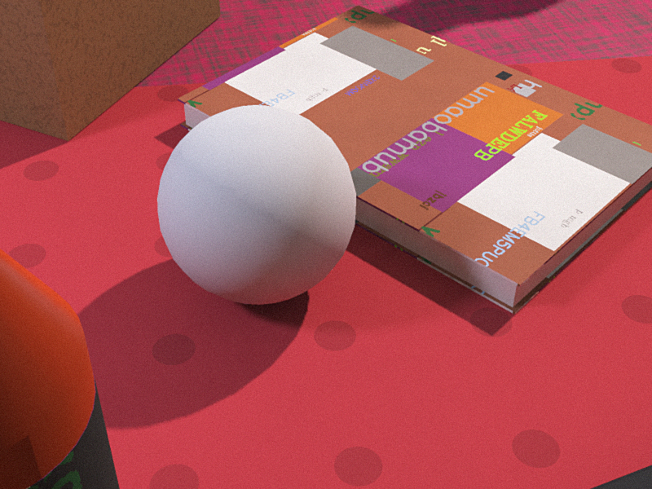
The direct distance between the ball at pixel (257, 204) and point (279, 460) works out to 8 centimeters.
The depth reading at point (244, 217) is 29 centimeters.
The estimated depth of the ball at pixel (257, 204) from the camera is 29 centimeters.
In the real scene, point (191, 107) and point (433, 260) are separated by 13 centimeters, point to point.
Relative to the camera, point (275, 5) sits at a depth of 51 centimeters.
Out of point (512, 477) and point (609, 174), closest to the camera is point (512, 477).
